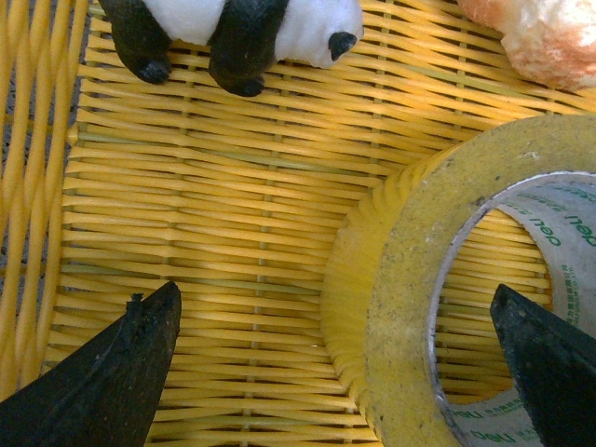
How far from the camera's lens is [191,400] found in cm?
12.1

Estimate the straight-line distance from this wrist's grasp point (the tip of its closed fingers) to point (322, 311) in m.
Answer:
0.025

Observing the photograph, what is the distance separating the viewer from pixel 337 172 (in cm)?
13.4

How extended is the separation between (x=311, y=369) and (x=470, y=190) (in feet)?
0.262

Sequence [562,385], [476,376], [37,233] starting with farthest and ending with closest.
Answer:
[476,376] > [37,233] > [562,385]

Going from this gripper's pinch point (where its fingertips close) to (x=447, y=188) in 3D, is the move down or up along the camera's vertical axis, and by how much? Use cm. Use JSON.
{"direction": "up", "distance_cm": 2.8}

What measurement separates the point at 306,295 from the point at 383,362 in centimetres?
5.2

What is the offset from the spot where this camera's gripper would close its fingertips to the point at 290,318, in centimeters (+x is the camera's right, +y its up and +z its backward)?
(-1.3, -1.2, -2.7)

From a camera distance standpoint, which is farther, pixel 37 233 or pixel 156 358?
pixel 37 233

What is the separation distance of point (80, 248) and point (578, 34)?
0.161 m

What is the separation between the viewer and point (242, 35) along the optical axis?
9.6 cm

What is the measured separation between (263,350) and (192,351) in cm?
2.3

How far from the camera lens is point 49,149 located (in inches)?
4.54

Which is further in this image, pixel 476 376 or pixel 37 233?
pixel 476 376

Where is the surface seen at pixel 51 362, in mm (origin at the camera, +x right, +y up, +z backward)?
(-76, -41, -114)

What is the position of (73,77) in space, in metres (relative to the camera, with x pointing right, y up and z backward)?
(-0.073, 0.049, -0.119)

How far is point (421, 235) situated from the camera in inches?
3.32

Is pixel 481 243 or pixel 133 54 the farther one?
pixel 481 243

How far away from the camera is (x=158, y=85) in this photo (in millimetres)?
125

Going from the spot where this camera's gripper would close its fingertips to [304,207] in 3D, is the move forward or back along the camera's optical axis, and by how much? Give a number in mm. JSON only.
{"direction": "forward", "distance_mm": 30}

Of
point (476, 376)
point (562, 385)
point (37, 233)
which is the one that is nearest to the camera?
point (562, 385)

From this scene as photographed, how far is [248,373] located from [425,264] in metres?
0.073

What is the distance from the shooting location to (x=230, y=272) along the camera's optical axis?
0.127 m

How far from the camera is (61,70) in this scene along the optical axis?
0.116 metres

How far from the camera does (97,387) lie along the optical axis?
2.56 inches

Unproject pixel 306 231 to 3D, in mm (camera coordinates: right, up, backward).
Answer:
(3, -1, -131)

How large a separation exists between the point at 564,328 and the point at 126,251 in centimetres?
12.2
